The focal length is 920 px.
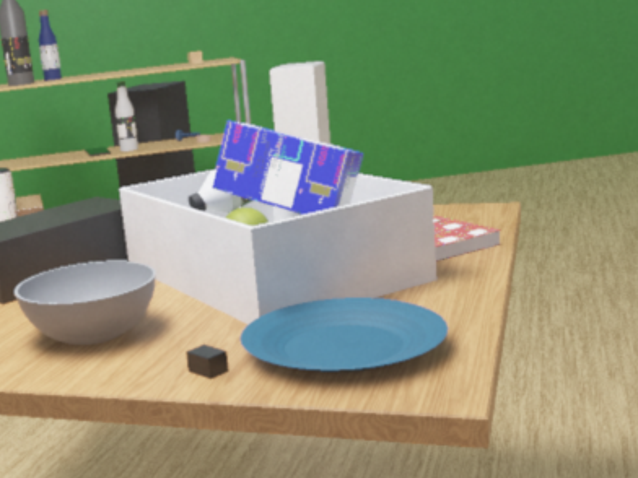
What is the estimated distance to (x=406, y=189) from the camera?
3.941 ft

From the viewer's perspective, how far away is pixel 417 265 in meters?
1.174

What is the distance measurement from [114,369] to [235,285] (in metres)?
0.190

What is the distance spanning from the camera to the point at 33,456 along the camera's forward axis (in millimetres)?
2084

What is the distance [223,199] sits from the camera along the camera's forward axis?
1.306m

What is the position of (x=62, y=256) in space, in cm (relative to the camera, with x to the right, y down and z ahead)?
(-36.3, 2.4, 128.0)

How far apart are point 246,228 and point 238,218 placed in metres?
0.273

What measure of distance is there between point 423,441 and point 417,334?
174mm

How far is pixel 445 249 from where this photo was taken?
1282mm

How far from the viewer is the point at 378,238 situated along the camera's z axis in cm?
113.1

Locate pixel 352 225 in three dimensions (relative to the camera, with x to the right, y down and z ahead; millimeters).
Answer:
(39, -16, 1106)

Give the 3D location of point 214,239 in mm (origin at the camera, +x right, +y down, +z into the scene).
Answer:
(-126, 1, 1108)

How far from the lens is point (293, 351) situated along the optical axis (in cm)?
97.3

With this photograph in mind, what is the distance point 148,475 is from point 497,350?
47.93 inches

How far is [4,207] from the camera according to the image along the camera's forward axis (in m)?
1.525

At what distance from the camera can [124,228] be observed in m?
1.356
